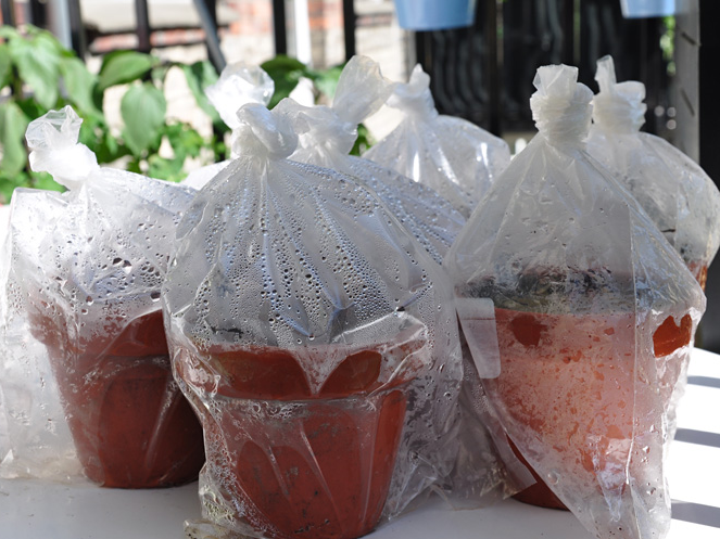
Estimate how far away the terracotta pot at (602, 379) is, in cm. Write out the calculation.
Edges: (497, 335), (691, 335)
Physical size ~ 14.8 cm
Apparent size = 691 - 497 = 194 px
Focal length ~ 820 px
Distance = focal length * physical size / apparent size = 820 * 14.8 / 194 = 62.6 cm
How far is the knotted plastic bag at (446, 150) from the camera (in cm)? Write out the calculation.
Edges: (386, 102), (493, 182)
Physical size ~ 16.0 cm
Apparent size = sqrt((493 - 386)**2 + (182 - 102)**2) = 134 px
Distance = focal length * physical size / apparent size = 820 * 16.0 / 134 = 97.9 cm
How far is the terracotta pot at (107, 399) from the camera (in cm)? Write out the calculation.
Edges: (61, 314), (123, 488)
Physical size ~ 16.3 cm
Apparent size = sqrt((123 - 61)**2 + (488 - 314)**2) = 185 px
Distance = focal length * physical size / apparent size = 820 * 16.3 / 185 = 72.2 cm
